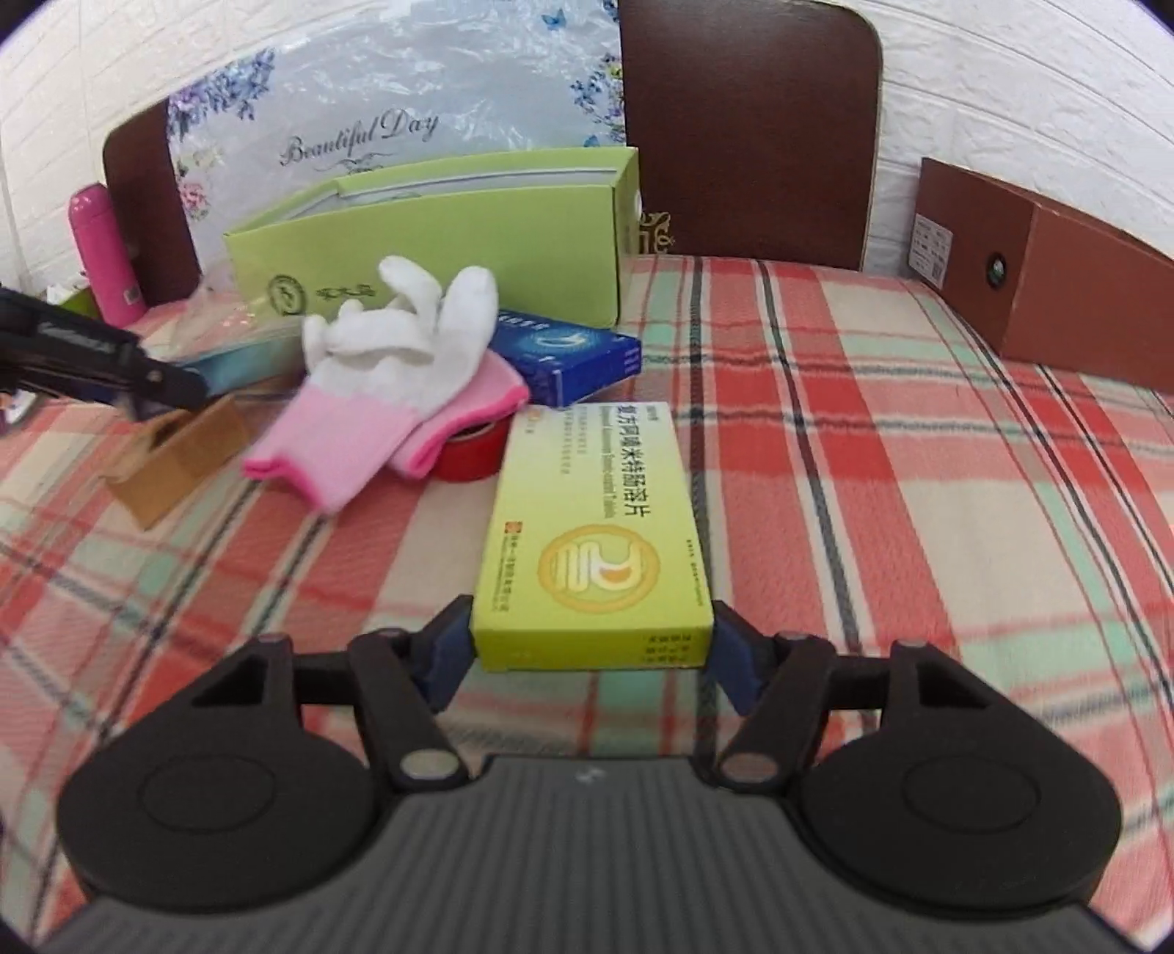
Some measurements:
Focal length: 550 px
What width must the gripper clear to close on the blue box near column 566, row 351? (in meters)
about 0.062 m

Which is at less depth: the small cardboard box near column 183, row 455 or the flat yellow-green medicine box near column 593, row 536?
the flat yellow-green medicine box

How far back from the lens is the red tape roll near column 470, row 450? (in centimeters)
about 22.0 cm

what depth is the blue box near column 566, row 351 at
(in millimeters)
about 231 mm

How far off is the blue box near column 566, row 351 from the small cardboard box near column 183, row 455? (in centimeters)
about 20.1 cm

